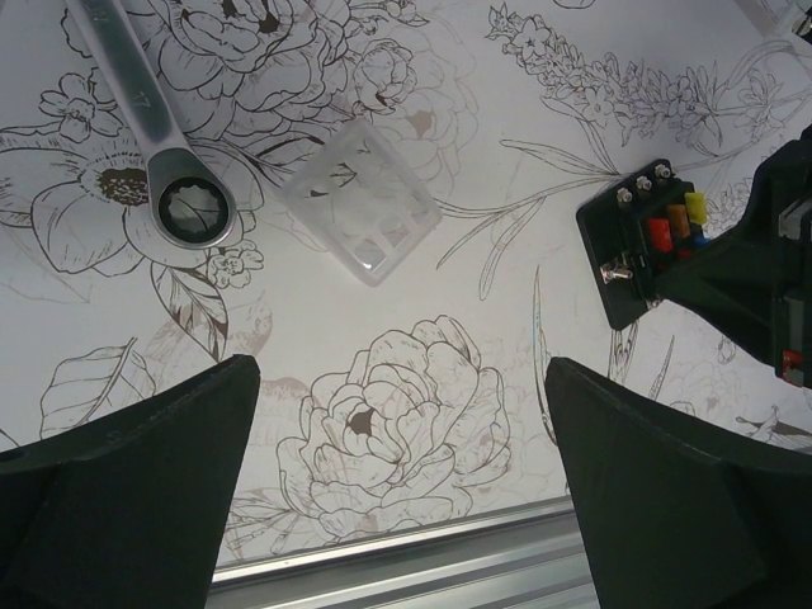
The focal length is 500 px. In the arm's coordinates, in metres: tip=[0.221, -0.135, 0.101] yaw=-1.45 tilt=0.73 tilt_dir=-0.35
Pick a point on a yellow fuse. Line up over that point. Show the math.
Yellow fuse: at (694, 199)
Spot straight below the gripper: (315, 298)
Gap right in the picture ≈ 0.212 m
Gap up in the picture ≈ 0.046 m
Picture right, in the arm's axes = (cos(yaw), sin(yaw)) = (cos(-1.45), sin(-1.45)) = (0.121, -0.993)
Picture up, in the arm's axes = (-sin(yaw), cos(yaw)) = (0.993, 0.121)
Move = gap right × picture right + gap up × picture up = 0.212 × (0.121, -0.993) + 0.046 × (0.993, 0.121) = (0.071, -0.205) m
New position = tip + move = (0.221, -0.135) + (0.071, -0.205) = (0.292, -0.340) m
Length of the move = √(0.071² + (-0.205)²) = 0.217 m
Lined up before moving (within 0.02 m)? 0.217 ≥ 0.02, so no
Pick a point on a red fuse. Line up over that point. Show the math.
Red fuse: at (657, 225)
Spot straight below the gripper: (315, 298)
Gap right in the picture ≈ 0.186 m
Gap up in the picture ≈ 0.032 m
Picture right, in the arm's axes = (cos(yaw), sin(yaw)) = (cos(-1.45), sin(-1.45)) = (0.121, -0.993)
Picture up, in the arm's axes = (-sin(yaw), cos(yaw)) = (0.993, 0.121)
Move = gap right × picture right + gap up × picture up = 0.186 × (0.121, -0.993) + 0.032 × (0.993, 0.121) = (0.054, -0.181) m
New position = tip + move = (0.221, -0.135) + (0.054, -0.181) = (0.275, -0.316) m
Length of the move = √(0.054² + (-0.181)²) = 0.189 m
Lined up before moving (within 0.02 m)? 0.189 ≥ 0.02, so no
